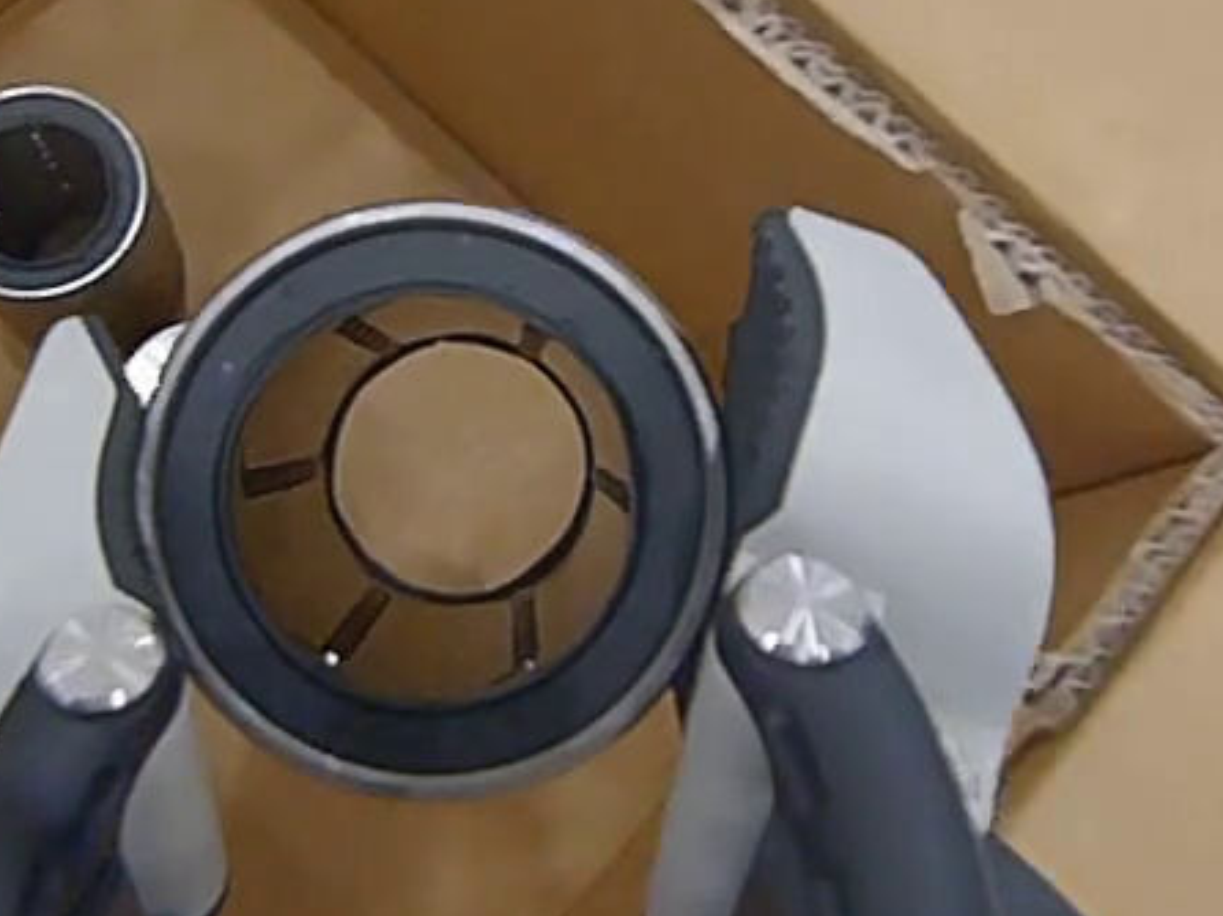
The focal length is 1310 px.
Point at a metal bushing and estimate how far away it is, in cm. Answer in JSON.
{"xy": [366, 377], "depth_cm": 11.2}
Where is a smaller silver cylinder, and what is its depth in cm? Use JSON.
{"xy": [37, 185], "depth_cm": 31.3}
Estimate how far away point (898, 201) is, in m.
0.23
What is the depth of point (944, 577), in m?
0.09
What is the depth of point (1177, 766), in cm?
19.6
